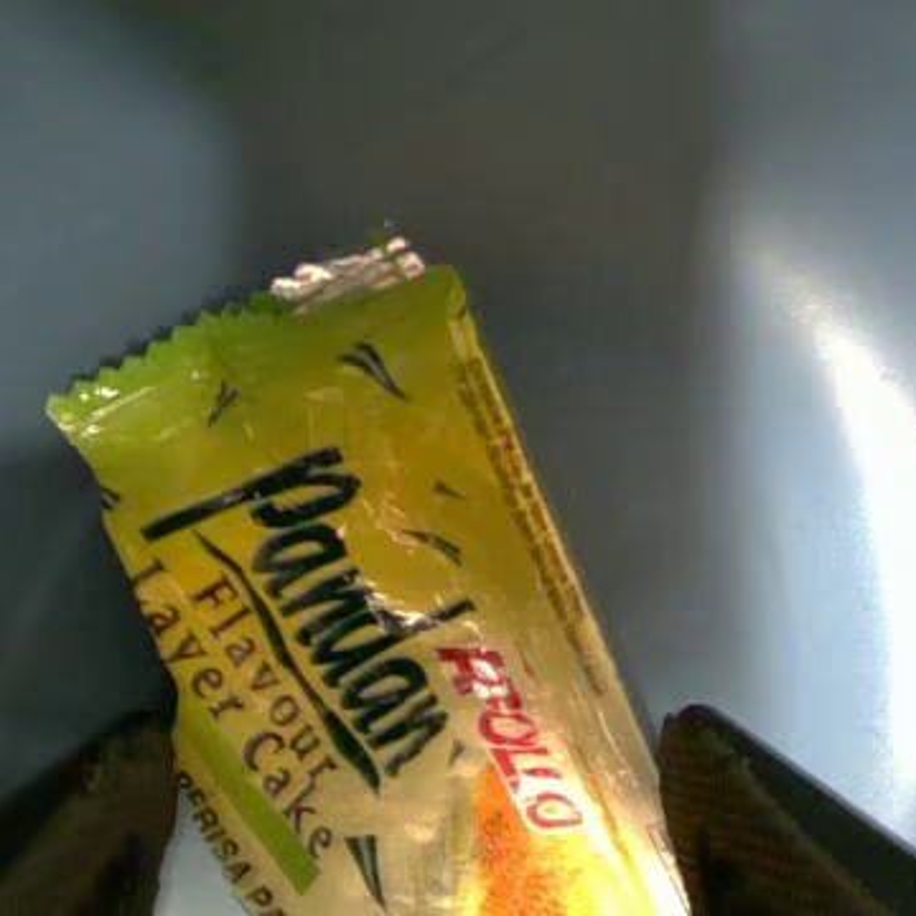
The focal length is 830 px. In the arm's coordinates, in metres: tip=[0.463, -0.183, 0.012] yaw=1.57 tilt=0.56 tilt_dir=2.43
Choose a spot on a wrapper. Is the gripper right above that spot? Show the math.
Wrapper: at (418, 777)
Spot straight below the gripper: (402, 752)
Offset right in the picture ≈ -0.002 m
Offset up in the picture ≈ 0.001 m
Picture right, in the arm's axes = (cos(yaw), sin(yaw)) = (cos(1.57), sin(1.57)) = (0.001, 1.000)
Picture up, in the arm's axes = (-sin(yaw), cos(yaw)) = (-1.000, 0.001)
Move = offset right · picture right + offset up · picture up = -0.002 · (0.001, 1.000) + 0.001 · (-1.000, 0.001) = (-0.001, -0.002) m
Goal = tip + move = (0.463, -0.183) + (-0.001, -0.002) = (0.462, -0.185) m
Length of the move = √((-0.001)² + (-0.002)²) = 0.002 m
Lined up (within 0.02 m)? 0.002 < 0.02, so yes
